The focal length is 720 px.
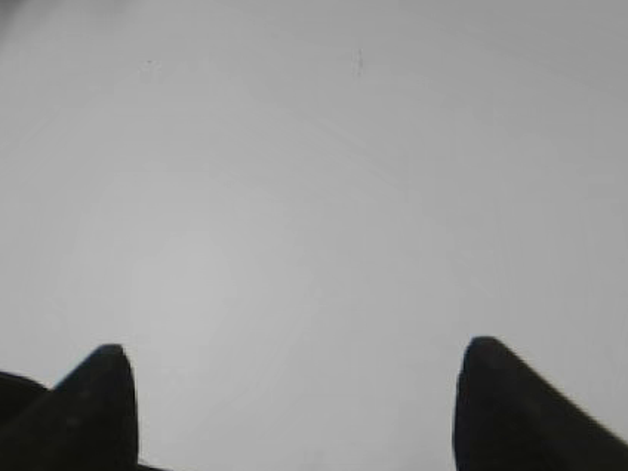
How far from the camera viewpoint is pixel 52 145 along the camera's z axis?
0.38m

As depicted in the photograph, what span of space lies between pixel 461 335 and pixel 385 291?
1.56 inches

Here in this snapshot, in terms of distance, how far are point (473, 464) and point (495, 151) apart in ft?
0.93

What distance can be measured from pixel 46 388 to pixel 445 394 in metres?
0.18

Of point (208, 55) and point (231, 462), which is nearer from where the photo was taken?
point (231, 462)

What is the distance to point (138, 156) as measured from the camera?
1.231 feet

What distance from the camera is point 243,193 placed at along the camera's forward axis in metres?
0.36

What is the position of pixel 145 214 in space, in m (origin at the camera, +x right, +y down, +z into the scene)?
(-0.083, -0.011, 0.360)

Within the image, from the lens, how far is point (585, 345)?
0.33 meters

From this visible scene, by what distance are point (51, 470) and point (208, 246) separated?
0.27 m

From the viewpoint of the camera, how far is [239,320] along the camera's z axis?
1.096 ft

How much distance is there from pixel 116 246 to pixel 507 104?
0.21 meters

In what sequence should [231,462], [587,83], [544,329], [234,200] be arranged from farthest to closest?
1. [587,83]
2. [234,200]
3. [544,329]
4. [231,462]

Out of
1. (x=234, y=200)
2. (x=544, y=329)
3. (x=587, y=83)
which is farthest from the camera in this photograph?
(x=587, y=83)

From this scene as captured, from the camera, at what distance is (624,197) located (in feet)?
1.19

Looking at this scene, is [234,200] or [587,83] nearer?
[234,200]

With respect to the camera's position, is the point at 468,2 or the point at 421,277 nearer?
the point at 421,277

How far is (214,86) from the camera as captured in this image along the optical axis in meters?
0.40

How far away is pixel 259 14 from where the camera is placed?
1.375 ft

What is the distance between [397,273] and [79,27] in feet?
0.76

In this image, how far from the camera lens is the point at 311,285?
1.122 ft

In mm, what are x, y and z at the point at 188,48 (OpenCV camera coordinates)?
(-70, -105, 408)

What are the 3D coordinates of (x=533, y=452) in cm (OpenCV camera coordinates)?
(2.7, 2.6, 8.9)
